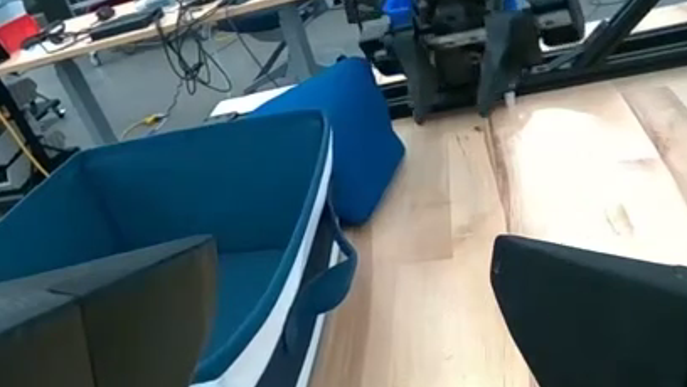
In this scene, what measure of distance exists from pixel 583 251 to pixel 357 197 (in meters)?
0.43

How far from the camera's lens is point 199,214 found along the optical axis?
1.692 feet

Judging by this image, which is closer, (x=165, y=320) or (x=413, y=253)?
(x=165, y=320)

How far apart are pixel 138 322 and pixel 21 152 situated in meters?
3.11

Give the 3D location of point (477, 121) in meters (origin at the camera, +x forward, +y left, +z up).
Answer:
(0.631, -0.152, 0.083)

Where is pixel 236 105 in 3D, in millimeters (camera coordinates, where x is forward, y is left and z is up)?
(865, 174, 143)

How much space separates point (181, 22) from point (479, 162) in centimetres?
161.0

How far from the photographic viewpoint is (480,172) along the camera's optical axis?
550 millimetres

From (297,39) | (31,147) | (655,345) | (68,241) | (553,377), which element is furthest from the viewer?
(31,147)

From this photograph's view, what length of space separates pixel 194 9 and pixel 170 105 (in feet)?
4.65

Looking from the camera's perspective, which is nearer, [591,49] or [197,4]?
[591,49]

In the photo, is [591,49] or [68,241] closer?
[68,241]

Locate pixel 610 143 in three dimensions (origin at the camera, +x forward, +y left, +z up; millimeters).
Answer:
(531, -253, 48)

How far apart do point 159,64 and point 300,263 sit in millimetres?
4138

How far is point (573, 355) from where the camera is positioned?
0.277 feet

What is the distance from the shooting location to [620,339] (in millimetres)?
75

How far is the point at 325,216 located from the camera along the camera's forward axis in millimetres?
390

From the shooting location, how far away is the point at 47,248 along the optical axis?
45.5 cm

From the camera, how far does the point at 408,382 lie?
37.7 cm

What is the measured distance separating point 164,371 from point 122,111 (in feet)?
12.07

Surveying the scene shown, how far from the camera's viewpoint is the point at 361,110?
1.812 ft

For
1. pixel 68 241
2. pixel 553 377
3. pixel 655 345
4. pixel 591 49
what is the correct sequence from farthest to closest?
pixel 591 49, pixel 68 241, pixel 553 377, pixel 655 345

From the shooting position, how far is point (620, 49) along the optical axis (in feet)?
2.11
